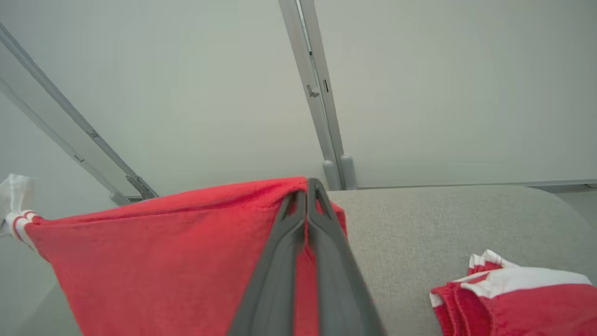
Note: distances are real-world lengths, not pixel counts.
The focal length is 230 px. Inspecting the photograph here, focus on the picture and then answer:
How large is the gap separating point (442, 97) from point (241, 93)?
0.52 metres

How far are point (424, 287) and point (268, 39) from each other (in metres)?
0.57

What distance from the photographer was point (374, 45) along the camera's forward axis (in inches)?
20.01

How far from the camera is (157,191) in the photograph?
1.13 meters

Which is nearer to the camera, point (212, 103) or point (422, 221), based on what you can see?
point (422, 221)

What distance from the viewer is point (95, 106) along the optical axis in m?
0.82

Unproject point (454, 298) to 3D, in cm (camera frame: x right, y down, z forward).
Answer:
(17.3, 15.0, 25.0)

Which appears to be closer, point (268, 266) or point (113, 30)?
point (268, 266)

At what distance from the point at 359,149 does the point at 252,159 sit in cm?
37.2

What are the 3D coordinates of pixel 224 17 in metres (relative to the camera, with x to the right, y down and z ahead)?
(-0.175, -0.344, 0.530)

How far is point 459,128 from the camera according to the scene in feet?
1.90

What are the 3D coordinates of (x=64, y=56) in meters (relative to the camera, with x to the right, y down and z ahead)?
(-0.760, -0.347, 0.696)

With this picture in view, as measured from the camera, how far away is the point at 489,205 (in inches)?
14.18

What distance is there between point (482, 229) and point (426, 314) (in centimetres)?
15.4

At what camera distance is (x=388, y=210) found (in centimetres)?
40.8

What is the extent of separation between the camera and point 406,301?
0.942 ft

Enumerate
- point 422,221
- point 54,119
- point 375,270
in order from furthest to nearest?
point 54,119, point 422,221, point 375,270

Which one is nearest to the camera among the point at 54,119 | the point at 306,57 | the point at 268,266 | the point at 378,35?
the point at 268,266

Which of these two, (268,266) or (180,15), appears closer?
(268,266)

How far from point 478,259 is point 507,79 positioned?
0.42 meters

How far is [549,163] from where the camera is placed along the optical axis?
57.4 centimetres

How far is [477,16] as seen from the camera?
425mm

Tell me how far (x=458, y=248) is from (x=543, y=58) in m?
0.44
